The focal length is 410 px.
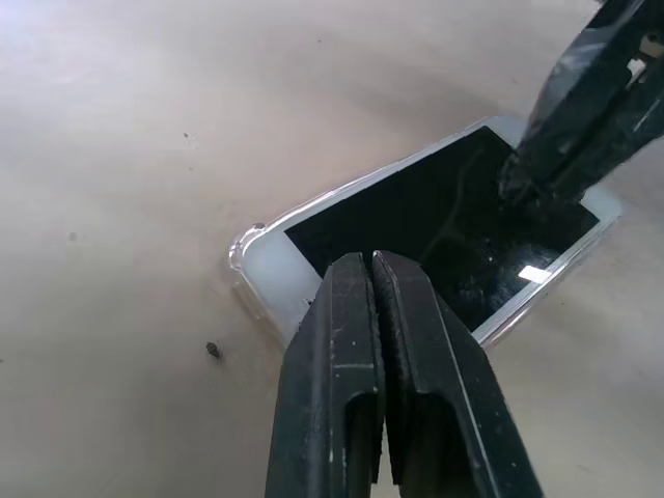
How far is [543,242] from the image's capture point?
13.1 cm

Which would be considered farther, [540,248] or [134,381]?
[540,248]

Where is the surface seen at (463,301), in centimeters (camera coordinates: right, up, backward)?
(3.7, -1.5, -11.7)

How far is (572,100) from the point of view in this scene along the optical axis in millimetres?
107

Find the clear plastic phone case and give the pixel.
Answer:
(245, 255)

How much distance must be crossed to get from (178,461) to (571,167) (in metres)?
0.122

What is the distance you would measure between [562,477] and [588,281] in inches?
2.52

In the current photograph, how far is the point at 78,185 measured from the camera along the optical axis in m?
0.113

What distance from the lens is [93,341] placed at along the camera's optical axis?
9.0cm

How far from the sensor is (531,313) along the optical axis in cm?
11.8

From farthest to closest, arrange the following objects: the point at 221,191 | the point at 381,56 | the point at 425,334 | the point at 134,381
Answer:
1. the point at 381,56
2. the point at 221,191
3. the point at 134,381
4. the point at 425,334

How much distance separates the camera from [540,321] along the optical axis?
0.385ft

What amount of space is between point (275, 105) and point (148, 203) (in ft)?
0.201

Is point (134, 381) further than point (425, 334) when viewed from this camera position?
Yes

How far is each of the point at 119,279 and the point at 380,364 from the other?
7.2cm

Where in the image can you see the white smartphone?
(414, 223)

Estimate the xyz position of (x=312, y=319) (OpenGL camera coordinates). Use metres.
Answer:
(-0.004, -0.013, -0.076)

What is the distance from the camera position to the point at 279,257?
111 mm

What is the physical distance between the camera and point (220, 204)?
11.9 centimetres
